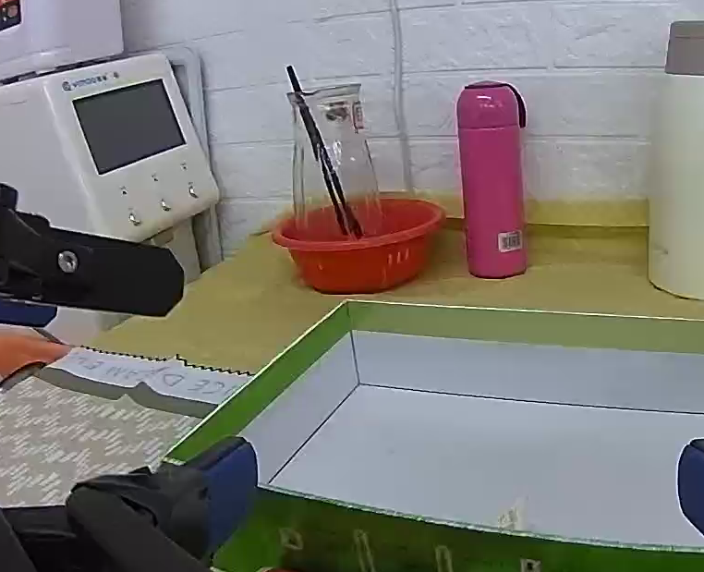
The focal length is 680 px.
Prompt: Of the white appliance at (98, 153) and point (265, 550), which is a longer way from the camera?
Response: the white appliance at (98, 153)

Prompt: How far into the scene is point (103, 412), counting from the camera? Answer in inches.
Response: about 21 in

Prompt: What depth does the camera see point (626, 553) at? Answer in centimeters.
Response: about 22 cm

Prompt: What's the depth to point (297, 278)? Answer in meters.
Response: about 0.78 m

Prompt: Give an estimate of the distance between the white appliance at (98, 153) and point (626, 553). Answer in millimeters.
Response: about 722 mm

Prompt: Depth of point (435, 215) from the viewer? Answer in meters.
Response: about 0.73 m

